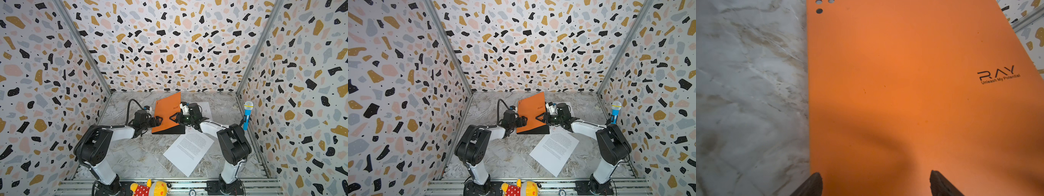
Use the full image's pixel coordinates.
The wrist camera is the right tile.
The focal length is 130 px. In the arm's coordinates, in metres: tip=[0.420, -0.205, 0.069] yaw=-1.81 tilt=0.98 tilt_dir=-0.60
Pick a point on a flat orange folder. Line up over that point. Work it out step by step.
Flat orange folder: pixel (894, 86)
Spot straight below the gripper: (865, 180)
Offset right in the picture ~ 0.019 m
Offset up in the picture ~ 0.080 m
Picture right, in the arm's axes = (cos(yaw), sin(yaw)) = (cos(-1.81), sin(-1.81)) = (-0.237, -0.972)
Picture up, in the arm's axes = (-sin(yaw), cos(yaw)) = (0.972, -0.237)
Move = offset right * picture right + offset up * picture up = 0.019 * (-0.237, -0.972) + 0.080 * (0.972, -0.237) = (0.073, -0.037) m
Goal = tip + move = (0.420, -0.205) + (0.073, -0.037) = (0.493, -0.242) m
Distance to move = sqrt(0.073**2 + (-0.037)**2) = 0.082 m
Lined up to begin with (within 0.02 m)? 0.082 >= 0.02, so no
